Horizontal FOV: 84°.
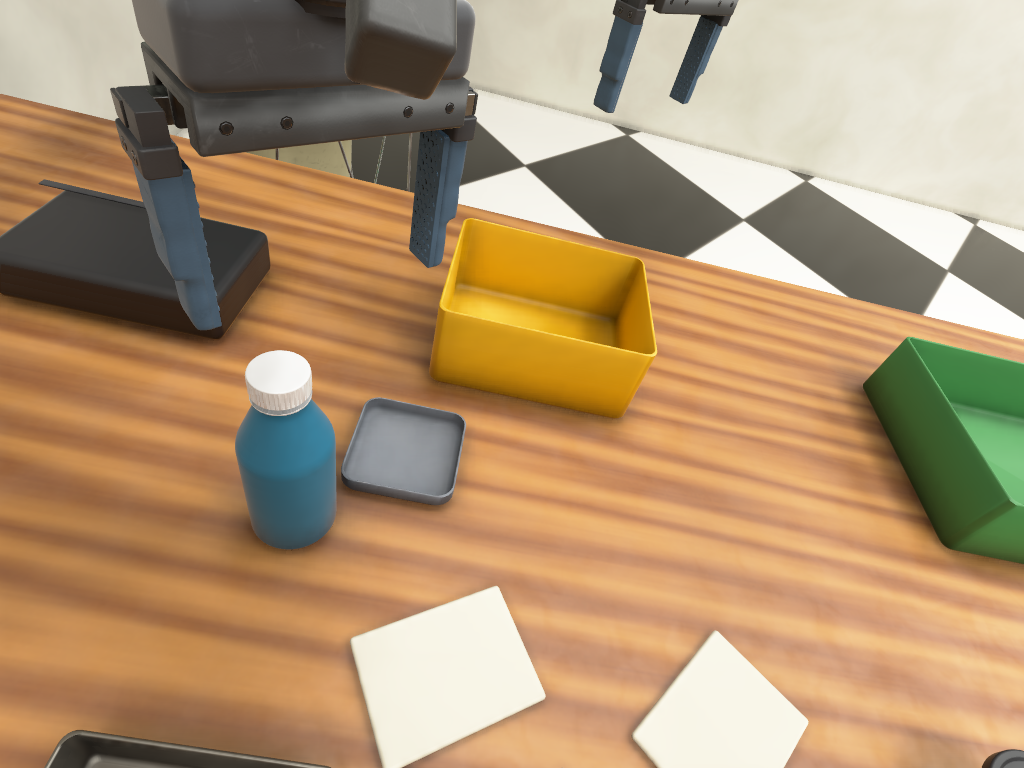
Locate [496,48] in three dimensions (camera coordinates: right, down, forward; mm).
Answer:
(-91, -1964, 3308)

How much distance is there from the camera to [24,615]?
1.245 ft

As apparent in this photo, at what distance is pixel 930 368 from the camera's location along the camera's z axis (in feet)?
2.419

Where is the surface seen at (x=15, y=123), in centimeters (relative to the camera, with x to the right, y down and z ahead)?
(-67.9, -35.6, 77.3)

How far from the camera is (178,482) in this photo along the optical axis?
467 millimetres

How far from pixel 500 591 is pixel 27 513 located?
363mm

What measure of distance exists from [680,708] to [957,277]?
357.7 centimetres

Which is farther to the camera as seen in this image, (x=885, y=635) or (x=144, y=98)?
(x=885, y=635)

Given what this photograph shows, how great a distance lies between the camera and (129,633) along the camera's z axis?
1.263ft

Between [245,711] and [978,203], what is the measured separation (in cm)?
484.9

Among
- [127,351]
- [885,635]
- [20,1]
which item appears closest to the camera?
[885,635]

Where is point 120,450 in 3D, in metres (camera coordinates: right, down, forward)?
(-0.330, 0.056, 0.476)

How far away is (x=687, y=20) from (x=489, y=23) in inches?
43.52

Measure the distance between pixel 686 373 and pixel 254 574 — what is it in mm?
523

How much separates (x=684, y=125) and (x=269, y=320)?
3.548 metres

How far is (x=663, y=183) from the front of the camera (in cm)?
308.7

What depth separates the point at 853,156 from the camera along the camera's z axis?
3563 millimetres

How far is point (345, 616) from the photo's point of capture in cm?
42.2

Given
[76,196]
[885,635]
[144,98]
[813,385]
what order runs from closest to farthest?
[144,98] < [885,635] < [76,196] < [813,385]

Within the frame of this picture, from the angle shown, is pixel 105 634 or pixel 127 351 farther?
pixel 127 351

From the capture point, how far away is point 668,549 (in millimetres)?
523

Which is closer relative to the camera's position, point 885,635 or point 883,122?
point 885,635

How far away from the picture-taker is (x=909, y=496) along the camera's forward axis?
0.639 meters
